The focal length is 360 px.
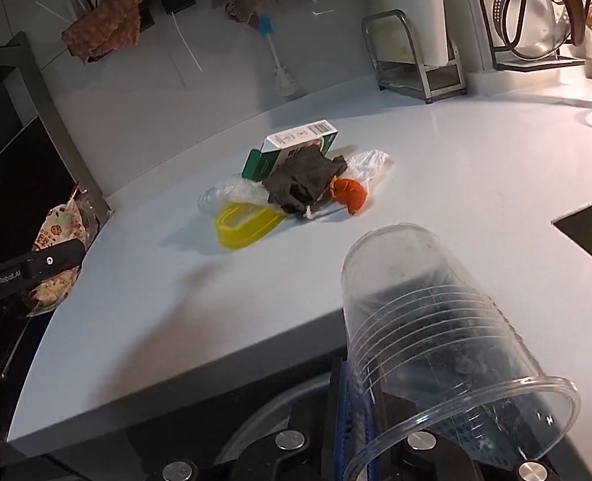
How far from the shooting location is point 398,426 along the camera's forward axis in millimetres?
73

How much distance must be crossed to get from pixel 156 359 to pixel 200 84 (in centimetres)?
59.6

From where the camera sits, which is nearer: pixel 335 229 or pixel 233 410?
pixel 233 410

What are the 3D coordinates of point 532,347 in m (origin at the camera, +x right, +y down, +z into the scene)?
(0.121, 0.053, 0.148)

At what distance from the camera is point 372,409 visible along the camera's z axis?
0.084 m

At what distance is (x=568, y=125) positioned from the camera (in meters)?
0.329

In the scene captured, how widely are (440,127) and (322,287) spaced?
0.304 meters

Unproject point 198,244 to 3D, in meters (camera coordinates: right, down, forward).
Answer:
(-0.113, 0.003, 0.400)

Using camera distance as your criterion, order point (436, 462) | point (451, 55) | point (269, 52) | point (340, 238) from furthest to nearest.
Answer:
point (269, 52), point (451, 55), point (340, 238), point (436, 462)

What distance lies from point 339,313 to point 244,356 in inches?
2.91

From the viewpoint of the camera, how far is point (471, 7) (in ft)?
1.374

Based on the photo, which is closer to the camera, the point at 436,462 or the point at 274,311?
the point at 436,462

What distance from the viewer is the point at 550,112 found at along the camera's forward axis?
1.223ft

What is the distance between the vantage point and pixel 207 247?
1.259 ft

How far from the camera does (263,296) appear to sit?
273 millimetres

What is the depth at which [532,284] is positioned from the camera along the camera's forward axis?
0.588 feet

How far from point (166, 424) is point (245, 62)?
2.156 ft

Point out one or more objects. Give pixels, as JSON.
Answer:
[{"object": "clear plastic cup", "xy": [437, 335]}]
